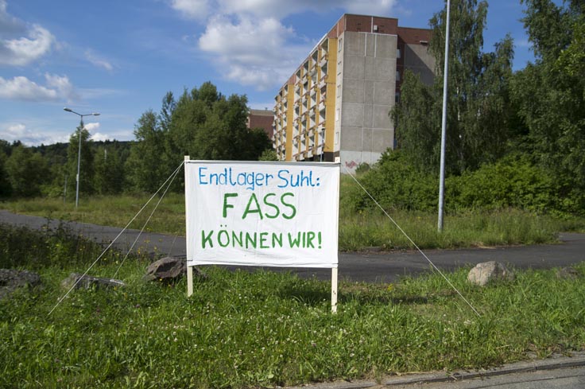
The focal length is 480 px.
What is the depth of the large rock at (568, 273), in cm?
784.2
